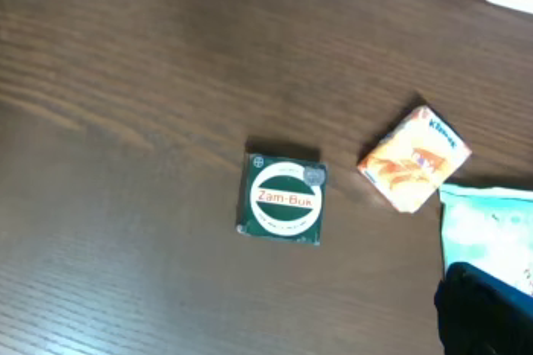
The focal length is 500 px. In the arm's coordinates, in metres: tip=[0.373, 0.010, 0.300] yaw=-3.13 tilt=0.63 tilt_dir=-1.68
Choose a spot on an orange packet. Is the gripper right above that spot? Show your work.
Orange packet: at (421, 154)
Going straight down, the gripper lands at: (160, 222)
Offset right in the image ~ 0.204 m
Offset up in the image ~ 0.054 m
Image right, in the arm's axes = (cos(yaw), sin(yaw)) = (cos(-3.13), sin(-3.13)) = (-1.000, -0.012)
Image up, in the arm's axes = (-sin(yaw), cos(yaw)) = (0.012, -1.000)
Move = offset right * image right + offset up * image up = 0.204 * (-1.000, -0.012) + 0.054 * (0.012, -1.000) = (-0.203, -0.056) m
Target = tip + move = (0.373, 0.010) + (-0.203, -0.056) = (0.170, -0.046) m
Distance to move = sqrt((-0.203)**2 + (-0.056)**2) = 0.211 m
Lined up (within 0.02 m)? 0.211 >= 0.02, so no
